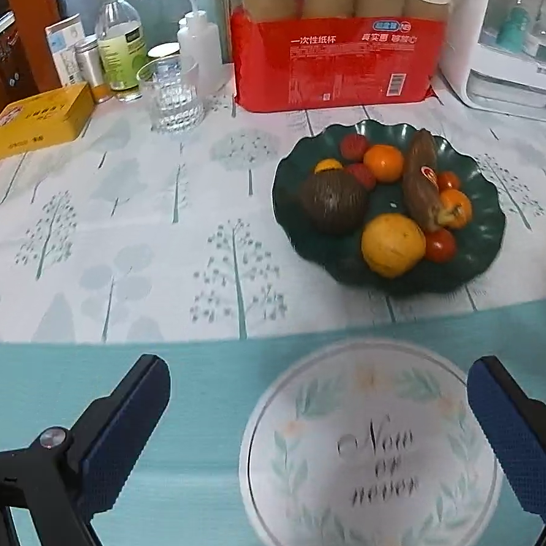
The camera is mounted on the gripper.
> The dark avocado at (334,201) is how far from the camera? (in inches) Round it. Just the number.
13
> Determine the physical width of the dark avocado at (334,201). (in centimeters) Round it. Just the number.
5
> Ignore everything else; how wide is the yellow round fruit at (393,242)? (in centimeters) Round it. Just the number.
5
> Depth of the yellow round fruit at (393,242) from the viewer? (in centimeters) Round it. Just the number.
30
